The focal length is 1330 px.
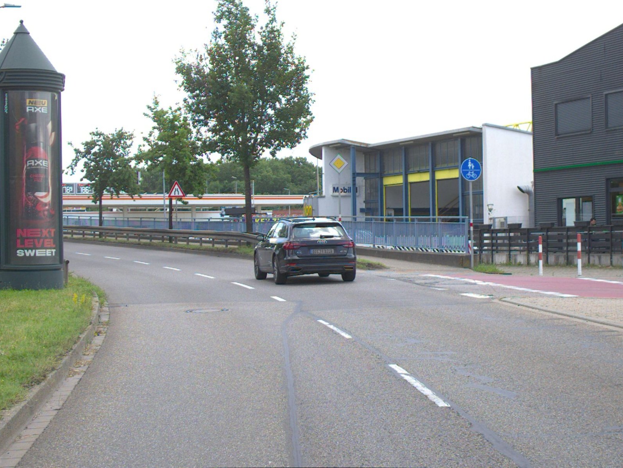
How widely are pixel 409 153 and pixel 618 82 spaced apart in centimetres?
2655

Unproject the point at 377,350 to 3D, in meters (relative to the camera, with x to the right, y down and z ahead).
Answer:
(0.77, 1.34, 15.47)

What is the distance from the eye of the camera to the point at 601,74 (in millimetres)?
47126

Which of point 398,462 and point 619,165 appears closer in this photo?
point 398,462

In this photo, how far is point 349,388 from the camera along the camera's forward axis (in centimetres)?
1224

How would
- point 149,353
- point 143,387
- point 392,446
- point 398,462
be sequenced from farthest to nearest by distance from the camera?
1. point 149,353
2. point 143,387
3. point 392,446
4. point 398,462

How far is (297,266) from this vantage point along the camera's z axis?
27.9m

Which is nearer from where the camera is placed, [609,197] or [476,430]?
[476,430]

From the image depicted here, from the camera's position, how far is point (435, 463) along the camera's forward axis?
27.7ft

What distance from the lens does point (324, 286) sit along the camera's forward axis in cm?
3040

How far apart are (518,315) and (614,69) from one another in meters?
28.1

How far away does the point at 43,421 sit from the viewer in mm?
10164

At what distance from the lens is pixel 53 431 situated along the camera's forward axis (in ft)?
32.8

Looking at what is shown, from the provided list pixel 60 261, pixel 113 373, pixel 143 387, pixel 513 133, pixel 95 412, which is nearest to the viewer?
pixel 95 412

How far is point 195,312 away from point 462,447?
14.8m

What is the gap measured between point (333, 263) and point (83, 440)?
61.1 ft

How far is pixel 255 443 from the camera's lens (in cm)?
920

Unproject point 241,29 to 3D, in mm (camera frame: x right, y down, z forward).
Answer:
(-2590, -7484, 49267)

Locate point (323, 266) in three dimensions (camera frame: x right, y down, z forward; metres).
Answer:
(0.25, 0.68, 28.00)

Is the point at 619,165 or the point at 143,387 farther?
the point at 619,165

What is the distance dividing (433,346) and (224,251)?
38.7m

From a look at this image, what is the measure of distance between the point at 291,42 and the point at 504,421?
1568 inches

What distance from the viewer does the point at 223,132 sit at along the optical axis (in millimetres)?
49772
